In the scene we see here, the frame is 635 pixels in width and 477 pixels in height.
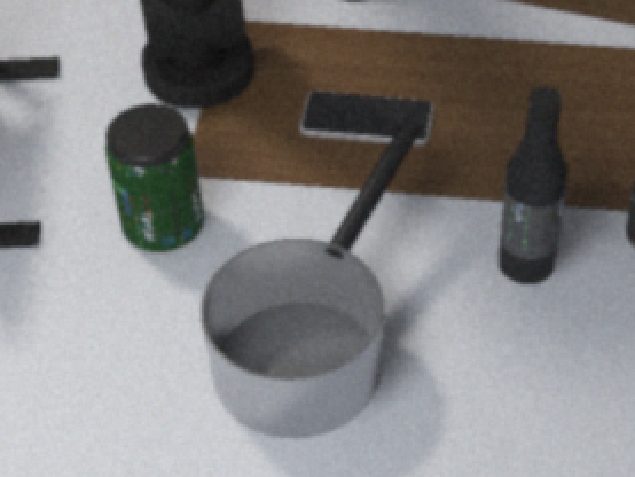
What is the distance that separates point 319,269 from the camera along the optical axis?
4.456ft

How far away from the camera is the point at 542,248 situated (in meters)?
1.368

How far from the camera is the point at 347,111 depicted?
1580 mm

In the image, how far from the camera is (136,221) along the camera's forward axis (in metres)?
1.420

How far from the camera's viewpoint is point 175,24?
1.525 m

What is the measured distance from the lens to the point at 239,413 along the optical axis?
129.5 centimetres

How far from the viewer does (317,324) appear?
1379 mm

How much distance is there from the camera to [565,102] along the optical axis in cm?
159.0

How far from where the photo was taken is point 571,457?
49.86 inches

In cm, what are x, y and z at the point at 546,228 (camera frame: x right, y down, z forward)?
(22.6, -1.0, 134.7)
